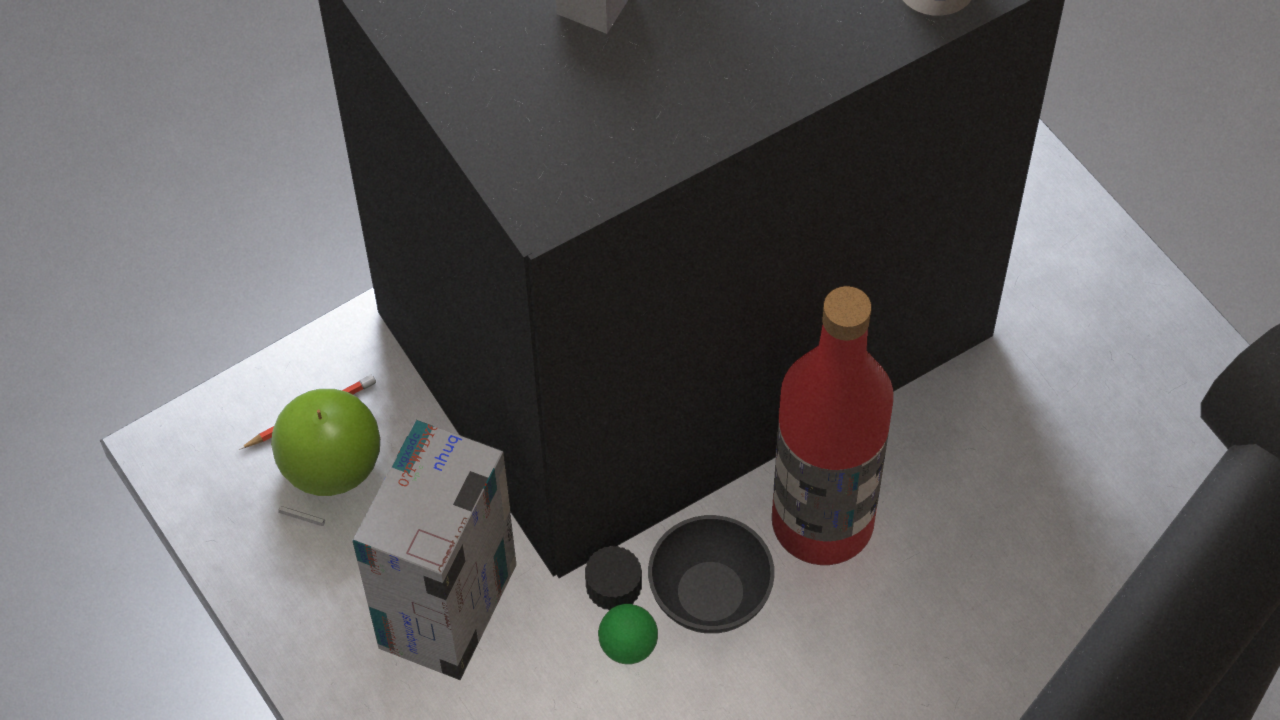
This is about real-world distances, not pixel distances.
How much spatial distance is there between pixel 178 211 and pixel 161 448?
0.967 meters

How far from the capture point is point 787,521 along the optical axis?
1836 millimetres

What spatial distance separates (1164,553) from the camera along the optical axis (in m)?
1.193

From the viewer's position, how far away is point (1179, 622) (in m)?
1.177

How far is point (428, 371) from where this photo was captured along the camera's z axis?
6.278ft

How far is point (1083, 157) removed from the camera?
2874 millimetres

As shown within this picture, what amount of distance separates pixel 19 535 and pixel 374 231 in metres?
0.964

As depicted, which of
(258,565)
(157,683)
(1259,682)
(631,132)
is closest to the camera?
(1259,682)

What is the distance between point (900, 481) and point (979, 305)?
0.144m

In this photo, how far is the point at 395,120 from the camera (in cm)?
161.5

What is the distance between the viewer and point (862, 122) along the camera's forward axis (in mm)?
1584

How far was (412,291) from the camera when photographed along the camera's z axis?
5.985 ft

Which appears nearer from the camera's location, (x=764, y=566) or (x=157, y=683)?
(x=764, y=566)

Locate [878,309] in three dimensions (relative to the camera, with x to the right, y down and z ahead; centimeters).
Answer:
(16.9, -3.6, 181.1)

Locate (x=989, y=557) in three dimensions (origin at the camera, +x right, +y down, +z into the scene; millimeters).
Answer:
(255, 144, 1871)

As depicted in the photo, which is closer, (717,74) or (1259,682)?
(1259,682)

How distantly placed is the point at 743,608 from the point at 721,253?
33.7 centimetres
